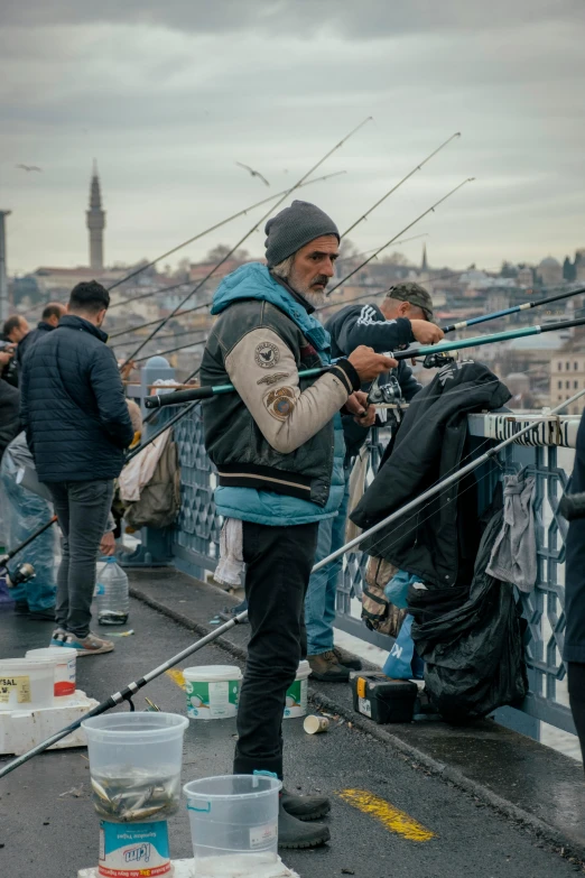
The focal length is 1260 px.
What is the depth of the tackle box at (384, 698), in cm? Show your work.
Edge pixels: (352, 695), (417, 695)
True size ≈ 26.3 cm
Size in pixels = 417 - 352 = 65 px
Distance = focal length * true size / size in pixels = 1260 * 26.3 / 65 = 509.8 cm
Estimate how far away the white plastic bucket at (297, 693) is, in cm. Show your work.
Edge pixels: (300, 661), (294, 718)
True size ≈ 24.4 cm
Size in pixels = sqrt((300 - 294)^2 + (718 - 661)^2) = 57 px
Distance = focal length * true size / size in pixels = 1260 * 24.4 / 57 = 539.4 cm
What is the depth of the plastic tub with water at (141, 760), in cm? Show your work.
Edge pixels: (135, 711), (135, 822)
True size ≈ 29.5 cm
Size in pixels = 822 - 711 = 111 px
Distance = focal length * true size / size in pixels = 1260 * 29.5 / 111 = 334.9 cm
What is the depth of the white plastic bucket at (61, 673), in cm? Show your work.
Edge pixels: (25, 656), (77, 656)
True size ≈ 21.2 cm
Size in pixels = 77 - 25 = 52 px
Distance = focal length * true size / size in pixels = 1260 * 21.2 / 52 = 513.7 cm
